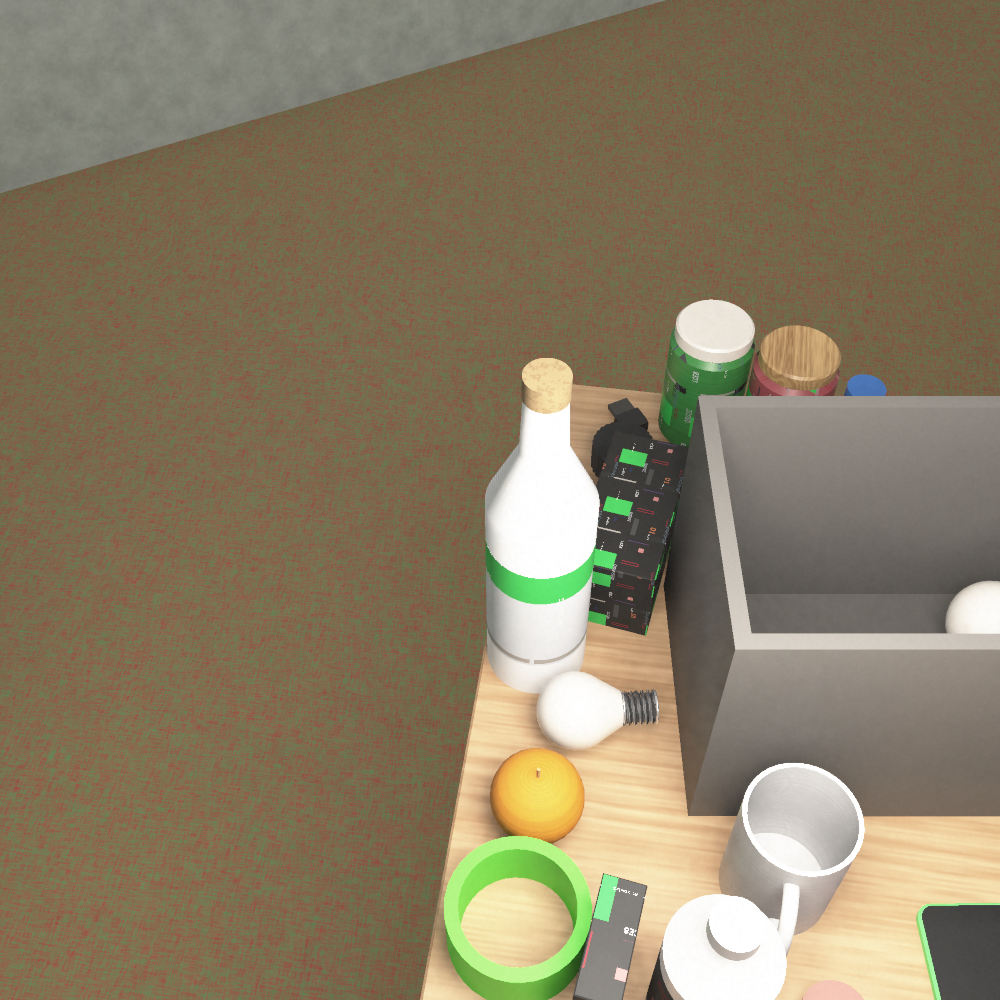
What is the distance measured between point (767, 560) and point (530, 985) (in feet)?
1.22

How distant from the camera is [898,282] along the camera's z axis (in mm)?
2634

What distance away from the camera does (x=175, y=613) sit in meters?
2.08

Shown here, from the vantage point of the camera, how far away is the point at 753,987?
25.41 inches

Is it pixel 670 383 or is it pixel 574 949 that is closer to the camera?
pixel 574 949

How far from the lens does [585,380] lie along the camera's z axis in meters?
2.44

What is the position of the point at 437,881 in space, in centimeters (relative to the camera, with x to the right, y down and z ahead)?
(-9.3, 56.9, 176.9)

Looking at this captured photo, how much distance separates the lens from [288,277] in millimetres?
2646

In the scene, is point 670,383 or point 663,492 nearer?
point 663,492

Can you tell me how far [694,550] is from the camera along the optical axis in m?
0.81

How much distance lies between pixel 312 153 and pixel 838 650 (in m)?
2.55

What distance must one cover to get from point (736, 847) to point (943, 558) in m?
0.31

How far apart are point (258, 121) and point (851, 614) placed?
98.78 inches

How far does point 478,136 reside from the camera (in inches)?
117.78

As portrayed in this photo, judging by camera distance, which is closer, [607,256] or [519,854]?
[519,854]

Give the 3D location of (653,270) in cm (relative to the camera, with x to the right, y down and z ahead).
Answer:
(34.5, -51.5, 266.0)

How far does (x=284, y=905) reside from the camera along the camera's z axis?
1746 millimetres
